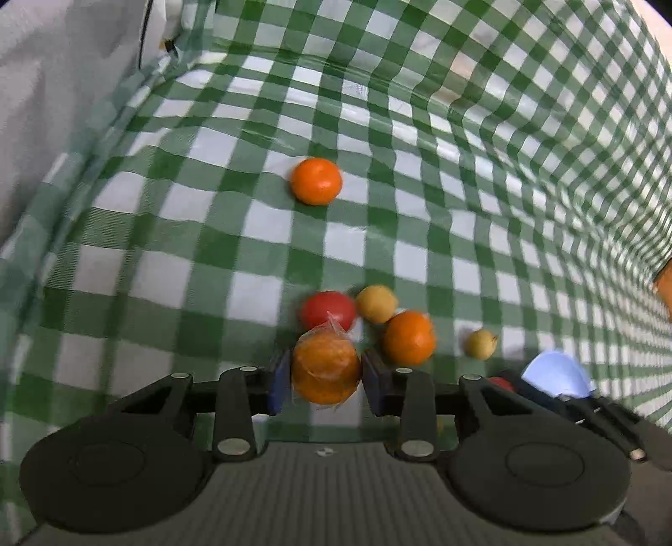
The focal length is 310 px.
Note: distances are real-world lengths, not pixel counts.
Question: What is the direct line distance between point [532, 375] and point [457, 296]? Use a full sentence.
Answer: A straight line from point [532, 375] to point [457, 296] would be 11.4 centimetres long.

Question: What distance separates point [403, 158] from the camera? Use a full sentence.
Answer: In this image, the depth of point [403, 158] is roughly 31.0 centimetres.

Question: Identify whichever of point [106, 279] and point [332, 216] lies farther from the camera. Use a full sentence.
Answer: Of point [106, 279] and point [332, 216], the camera is farther from point [332, 216].

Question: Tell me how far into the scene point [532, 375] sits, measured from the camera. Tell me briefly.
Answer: The z-distance from the camera to point [532, 375] is 24.5 centimetres.

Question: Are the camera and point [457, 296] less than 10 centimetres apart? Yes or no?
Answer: No.

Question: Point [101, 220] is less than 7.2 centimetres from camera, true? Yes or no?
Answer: No.

